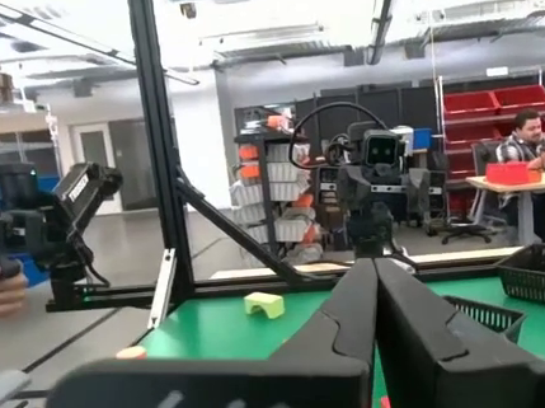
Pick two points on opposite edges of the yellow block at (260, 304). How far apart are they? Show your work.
True span ≈ 7.0 cm
Opposite edges: (243, 301), (284, 308)
Span in pixels = √((284 - 243)² + (308 - 301)²) = 42 px
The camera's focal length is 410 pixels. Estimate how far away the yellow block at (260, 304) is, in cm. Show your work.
Distance = focal length · true span / span in pixels = 410 · 7.0 / 42 = 68.3 cm
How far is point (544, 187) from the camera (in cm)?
238.9
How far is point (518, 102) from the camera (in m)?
4.446
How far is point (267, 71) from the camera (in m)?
5.108
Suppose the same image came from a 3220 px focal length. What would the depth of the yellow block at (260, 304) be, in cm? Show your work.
Distance = focal length · true span / span in pixels = 3220 · 7.0 / 42 = 536.7 cm
